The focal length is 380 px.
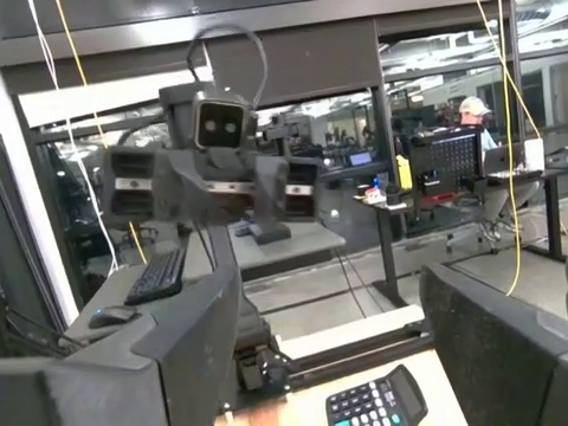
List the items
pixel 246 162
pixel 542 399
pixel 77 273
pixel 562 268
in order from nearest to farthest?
pixel 542 399, pixel 246 162, pixel 562 268, pixel 77 273

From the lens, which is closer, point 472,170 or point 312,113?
point 472,170

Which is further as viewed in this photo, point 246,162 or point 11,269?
point 11,269

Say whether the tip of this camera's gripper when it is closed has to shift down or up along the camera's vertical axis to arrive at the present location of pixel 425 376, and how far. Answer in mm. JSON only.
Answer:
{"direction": "down", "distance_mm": 272}

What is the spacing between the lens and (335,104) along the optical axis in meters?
3.630

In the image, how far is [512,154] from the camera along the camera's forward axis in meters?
2.661

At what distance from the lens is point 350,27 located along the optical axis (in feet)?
11.362

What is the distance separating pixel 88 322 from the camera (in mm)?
1025

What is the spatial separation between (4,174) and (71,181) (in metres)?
0.545

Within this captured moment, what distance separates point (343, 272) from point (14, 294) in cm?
269.5

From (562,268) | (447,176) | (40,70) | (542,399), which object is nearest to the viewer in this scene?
(542,399)

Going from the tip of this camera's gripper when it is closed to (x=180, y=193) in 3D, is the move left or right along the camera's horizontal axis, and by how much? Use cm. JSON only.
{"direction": "left", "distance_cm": 9.7}

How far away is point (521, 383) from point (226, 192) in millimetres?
268

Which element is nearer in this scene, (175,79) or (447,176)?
(447,176)

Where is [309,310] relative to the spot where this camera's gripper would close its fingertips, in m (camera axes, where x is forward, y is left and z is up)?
(2.913, -0.191, -0.754)

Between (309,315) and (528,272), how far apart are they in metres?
1.754

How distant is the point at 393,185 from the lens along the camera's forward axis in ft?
8.989

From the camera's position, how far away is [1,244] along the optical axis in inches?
113.77

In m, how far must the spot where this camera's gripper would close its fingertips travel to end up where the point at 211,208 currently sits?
0.217

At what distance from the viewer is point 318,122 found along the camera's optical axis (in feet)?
11.933

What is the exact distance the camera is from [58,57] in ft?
10.437

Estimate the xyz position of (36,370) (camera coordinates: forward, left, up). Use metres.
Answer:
(0.035, 0.022, -0.014)

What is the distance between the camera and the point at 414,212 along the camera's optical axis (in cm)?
245.3

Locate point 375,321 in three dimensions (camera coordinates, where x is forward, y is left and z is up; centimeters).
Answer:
(87.8, -21.4, -25.1)

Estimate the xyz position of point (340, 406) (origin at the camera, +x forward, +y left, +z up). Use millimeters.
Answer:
(611, -91, -312)

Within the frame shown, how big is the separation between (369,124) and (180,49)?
1.861 meters

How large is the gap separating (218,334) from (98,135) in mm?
3779
